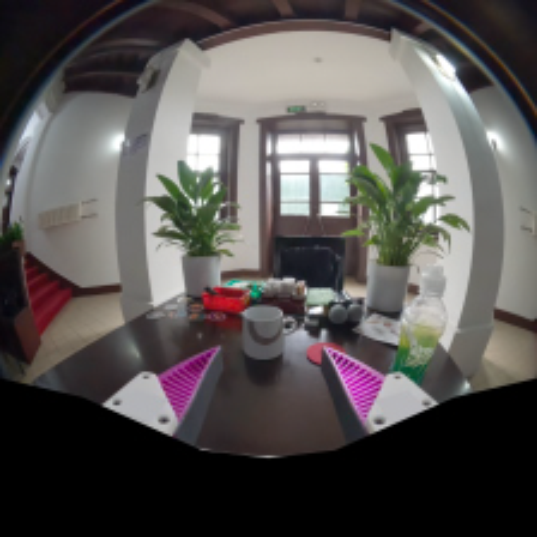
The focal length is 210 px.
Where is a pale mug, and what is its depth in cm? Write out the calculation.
Position in the image: (264, 332)
Edge pixels: (243, 333), (281, 333)
Apparent span = 281 − 243 = 38 px
Physical span ≈ 7.7 cm
Distance = focal length × physical span ÷ apparent span = 210 × 7.7 ÷ 38 = 42.6 cm
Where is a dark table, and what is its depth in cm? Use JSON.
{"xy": [240, 408], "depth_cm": 26.7}
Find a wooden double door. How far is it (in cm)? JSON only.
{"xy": [312, 192], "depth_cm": 359.2}
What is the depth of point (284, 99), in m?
2.836
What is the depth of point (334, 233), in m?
3.672
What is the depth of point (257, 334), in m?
0.394
